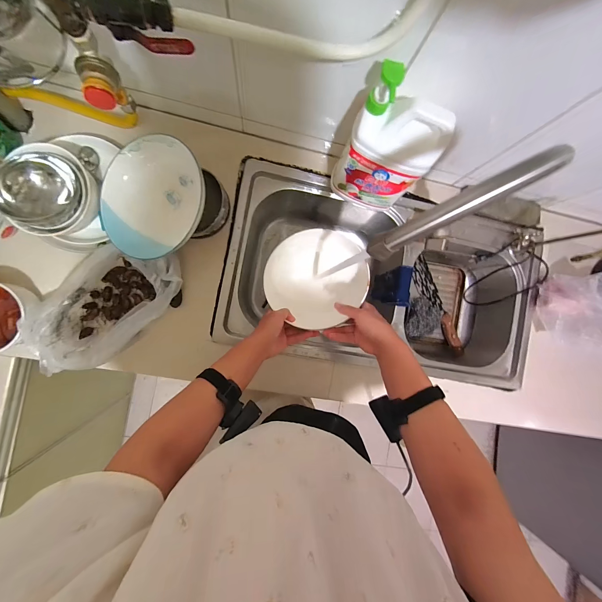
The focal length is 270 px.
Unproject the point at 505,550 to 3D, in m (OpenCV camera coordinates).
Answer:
(0.193, 0.235, 0.257)

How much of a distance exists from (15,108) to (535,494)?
6.536 ft

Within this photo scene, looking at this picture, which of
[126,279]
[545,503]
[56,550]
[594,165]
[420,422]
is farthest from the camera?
[545,503]

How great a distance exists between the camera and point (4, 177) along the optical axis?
42.9cm

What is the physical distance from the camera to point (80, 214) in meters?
0.469

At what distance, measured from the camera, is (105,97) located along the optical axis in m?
0.355

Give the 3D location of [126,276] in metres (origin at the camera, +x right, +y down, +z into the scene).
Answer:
(-0.346, -0.048, 0.540)

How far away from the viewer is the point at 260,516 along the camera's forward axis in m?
0.225

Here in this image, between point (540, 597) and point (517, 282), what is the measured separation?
62.5cm

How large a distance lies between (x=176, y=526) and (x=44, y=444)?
0.759 m

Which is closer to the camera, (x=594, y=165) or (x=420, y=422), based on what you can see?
(x=420, y=422)

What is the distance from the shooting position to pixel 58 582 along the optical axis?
0.490ft

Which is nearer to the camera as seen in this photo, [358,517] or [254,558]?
[254,558]

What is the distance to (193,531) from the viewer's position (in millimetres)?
197

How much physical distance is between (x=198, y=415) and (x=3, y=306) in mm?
471

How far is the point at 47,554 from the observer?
168mm

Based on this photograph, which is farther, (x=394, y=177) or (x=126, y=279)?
(x=126, y=279)

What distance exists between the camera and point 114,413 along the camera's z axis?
100.0cm

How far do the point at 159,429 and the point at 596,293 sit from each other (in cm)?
84.8

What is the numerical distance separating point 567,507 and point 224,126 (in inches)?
65.61

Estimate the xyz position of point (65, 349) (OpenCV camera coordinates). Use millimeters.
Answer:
(-402, 82, 465)

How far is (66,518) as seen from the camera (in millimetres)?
197

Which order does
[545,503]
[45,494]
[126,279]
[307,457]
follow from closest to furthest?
[45,494]
[307,457]
[126,279]
[545,503]
